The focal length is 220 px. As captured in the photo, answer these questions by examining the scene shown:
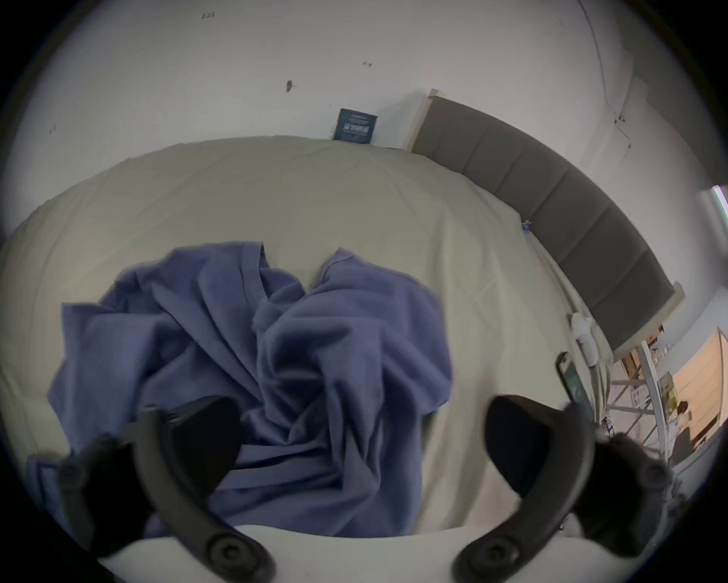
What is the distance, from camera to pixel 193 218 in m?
0.213

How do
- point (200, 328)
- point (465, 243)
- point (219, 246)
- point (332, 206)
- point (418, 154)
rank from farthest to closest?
point (418, 154), point (465, 243), point (332, 206), point (219, 246), point (200, 328)

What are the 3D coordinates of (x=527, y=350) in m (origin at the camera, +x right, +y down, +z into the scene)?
(0.243, 0.086, 0.254)

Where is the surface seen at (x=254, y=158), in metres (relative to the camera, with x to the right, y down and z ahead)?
(-0.243, -0.299, 0.380)

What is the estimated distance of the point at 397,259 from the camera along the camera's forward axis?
10.78 inches

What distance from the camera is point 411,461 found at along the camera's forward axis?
0.345 ft

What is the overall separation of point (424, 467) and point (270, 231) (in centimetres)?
28.8

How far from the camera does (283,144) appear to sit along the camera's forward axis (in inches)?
19.38

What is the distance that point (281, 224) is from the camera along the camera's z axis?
0.252 metres

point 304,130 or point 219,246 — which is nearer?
point 219,246

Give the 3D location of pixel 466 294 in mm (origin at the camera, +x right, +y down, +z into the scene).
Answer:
(141, 3, 277)

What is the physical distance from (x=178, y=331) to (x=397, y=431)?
173 mm

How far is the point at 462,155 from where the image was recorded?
0.640 metres

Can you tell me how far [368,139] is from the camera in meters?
0.801

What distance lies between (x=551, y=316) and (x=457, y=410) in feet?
1.145

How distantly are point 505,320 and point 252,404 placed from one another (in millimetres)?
325

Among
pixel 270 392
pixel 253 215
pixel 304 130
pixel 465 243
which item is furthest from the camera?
pixel 304 130

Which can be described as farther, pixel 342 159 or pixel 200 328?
pixel 342 159

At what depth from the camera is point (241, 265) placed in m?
0.172

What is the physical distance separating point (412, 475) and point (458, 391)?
0.105 meters

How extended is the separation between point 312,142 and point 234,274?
59.7 centimetres

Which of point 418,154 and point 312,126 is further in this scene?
point 418,154

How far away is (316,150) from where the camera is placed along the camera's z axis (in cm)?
49.8
